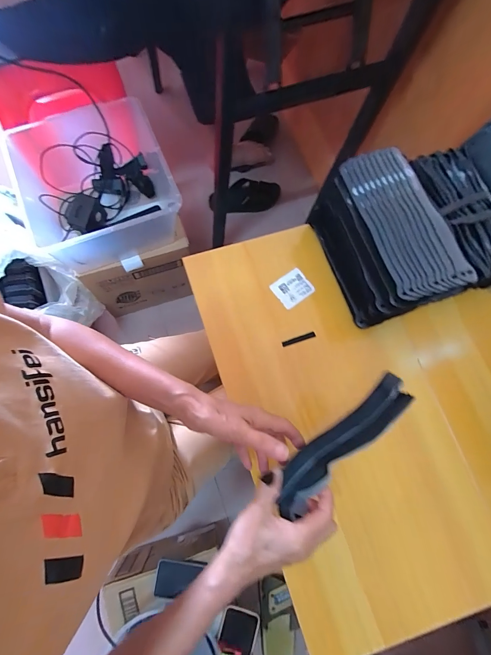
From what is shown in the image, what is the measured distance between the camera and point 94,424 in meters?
0.263

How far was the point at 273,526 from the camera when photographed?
288 mm

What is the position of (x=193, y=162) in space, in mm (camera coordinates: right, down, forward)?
(-222, -646, 1235)

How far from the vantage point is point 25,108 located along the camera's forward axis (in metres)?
0.700

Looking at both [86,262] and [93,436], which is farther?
[86,262]

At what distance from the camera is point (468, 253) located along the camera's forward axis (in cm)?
45.9

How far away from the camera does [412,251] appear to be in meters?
0.402

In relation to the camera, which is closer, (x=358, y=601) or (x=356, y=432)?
(x=356, y=432)

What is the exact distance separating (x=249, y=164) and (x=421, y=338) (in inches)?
38.35

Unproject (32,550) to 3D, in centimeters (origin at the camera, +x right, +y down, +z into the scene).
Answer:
(-14.1, 14.8, 17.0)

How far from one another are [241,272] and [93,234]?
0.304 m

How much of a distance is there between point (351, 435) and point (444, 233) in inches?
11.00

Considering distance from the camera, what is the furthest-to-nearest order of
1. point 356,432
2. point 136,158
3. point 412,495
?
point 136,158
point 412,495
point 356,432

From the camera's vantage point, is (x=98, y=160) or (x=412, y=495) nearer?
(x=412, y=495)

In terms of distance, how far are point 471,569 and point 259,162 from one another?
1.260m

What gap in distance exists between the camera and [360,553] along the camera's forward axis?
0.422m

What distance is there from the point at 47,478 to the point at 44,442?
2.6 centimetres

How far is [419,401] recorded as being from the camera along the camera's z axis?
485mm

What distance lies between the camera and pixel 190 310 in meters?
1.031

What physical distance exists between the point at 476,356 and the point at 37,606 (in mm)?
608

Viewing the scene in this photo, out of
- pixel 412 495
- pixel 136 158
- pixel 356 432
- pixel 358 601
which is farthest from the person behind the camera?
pixel 136 158

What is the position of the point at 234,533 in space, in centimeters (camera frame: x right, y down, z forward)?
(-1.3, 21.2, 28.7)

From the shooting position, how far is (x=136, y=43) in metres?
0.725
